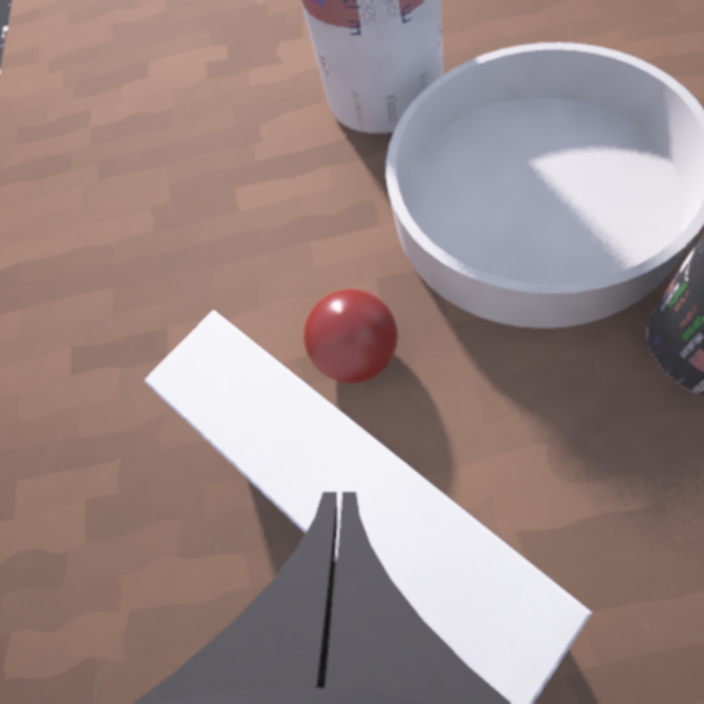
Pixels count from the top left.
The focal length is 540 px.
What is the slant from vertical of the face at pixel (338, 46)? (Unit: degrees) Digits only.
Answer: 0
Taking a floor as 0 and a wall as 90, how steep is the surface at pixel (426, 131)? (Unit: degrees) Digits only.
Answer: 88
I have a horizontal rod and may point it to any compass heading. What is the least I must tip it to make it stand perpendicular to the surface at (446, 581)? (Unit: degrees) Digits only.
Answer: 90
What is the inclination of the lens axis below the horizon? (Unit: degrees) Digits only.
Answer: 64
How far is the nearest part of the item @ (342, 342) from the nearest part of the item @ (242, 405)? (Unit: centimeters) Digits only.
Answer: 1.4
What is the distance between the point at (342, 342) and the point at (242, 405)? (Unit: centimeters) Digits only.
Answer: 6.0
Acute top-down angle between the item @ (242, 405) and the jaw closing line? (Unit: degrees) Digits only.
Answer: 41
